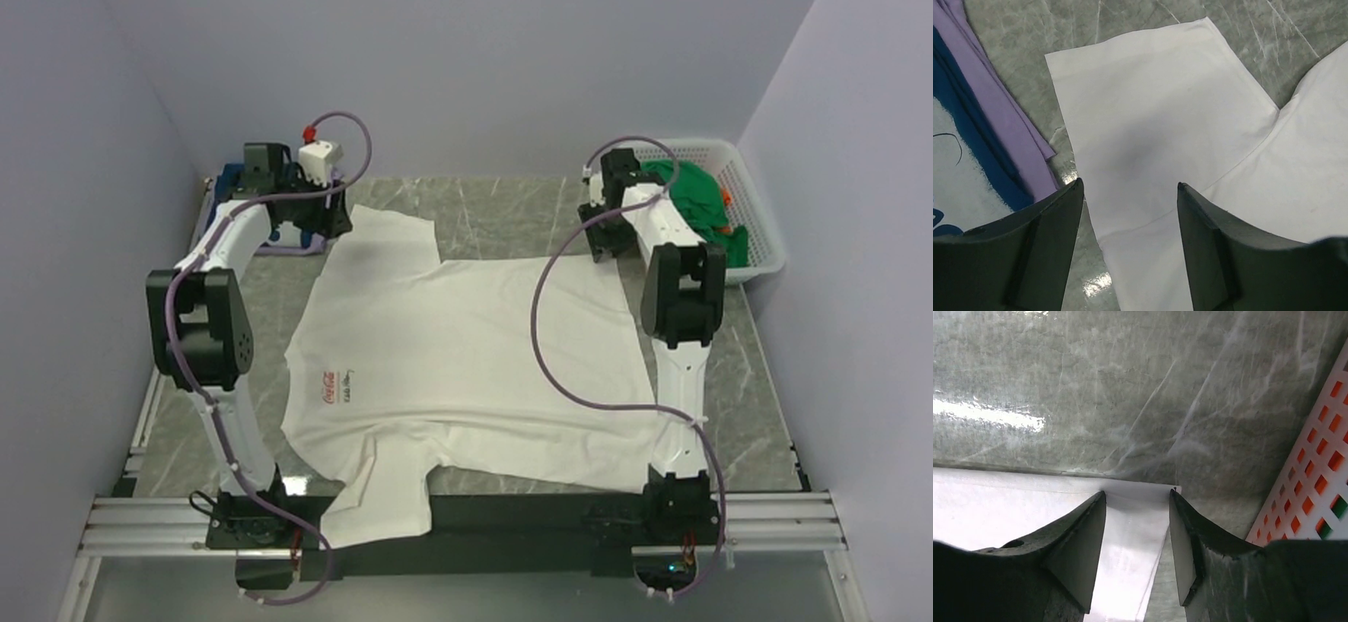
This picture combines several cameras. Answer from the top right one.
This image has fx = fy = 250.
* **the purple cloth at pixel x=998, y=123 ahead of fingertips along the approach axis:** 91 mm.
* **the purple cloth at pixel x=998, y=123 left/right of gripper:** Left.
